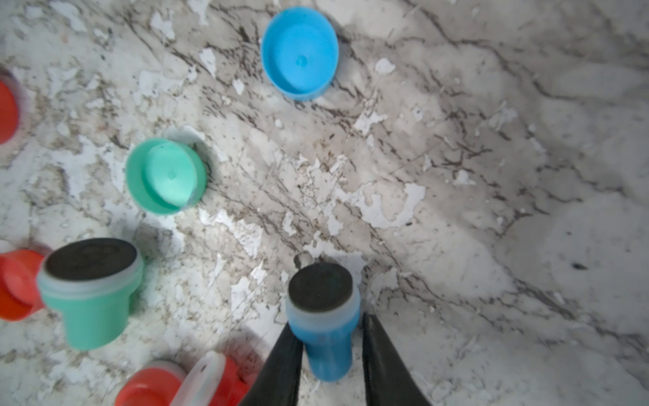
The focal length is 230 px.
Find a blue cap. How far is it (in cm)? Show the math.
Position in the image: (301, 40)
Edge pixels: (261, 53), (338, 53)
Apparent size = 338 - 261 = 77 px
Real size ≈ 2.7 cm
Depth = focal length × real size / apparent size = 230 × 2.7 / 77 = 8.1 cm
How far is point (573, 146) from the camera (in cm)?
8.8
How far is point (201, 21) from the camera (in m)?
0.084
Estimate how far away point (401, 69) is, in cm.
8.5
